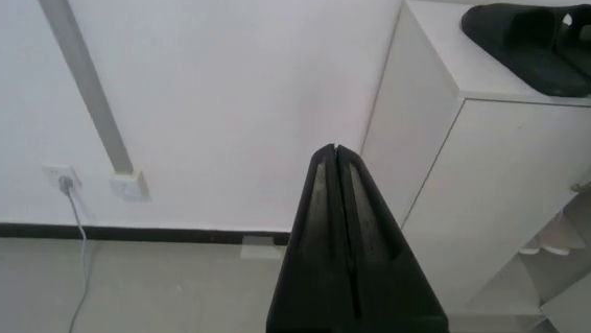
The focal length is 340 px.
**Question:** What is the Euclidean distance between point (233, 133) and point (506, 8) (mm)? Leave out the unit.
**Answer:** 499

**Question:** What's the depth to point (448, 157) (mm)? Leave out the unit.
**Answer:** 378

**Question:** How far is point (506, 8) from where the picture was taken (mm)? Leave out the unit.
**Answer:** 378

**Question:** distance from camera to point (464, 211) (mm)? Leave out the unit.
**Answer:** 458

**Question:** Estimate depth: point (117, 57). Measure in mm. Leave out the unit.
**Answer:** 587

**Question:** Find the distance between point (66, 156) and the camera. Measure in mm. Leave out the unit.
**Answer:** 739

